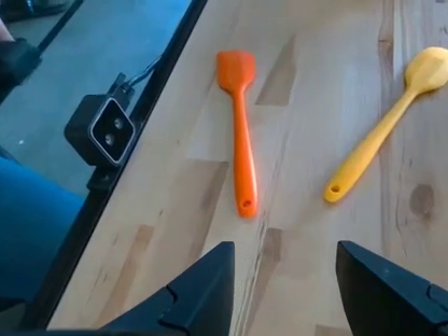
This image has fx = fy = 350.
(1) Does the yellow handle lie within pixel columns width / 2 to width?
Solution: yes
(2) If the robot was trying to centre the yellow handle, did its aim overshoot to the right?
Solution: no
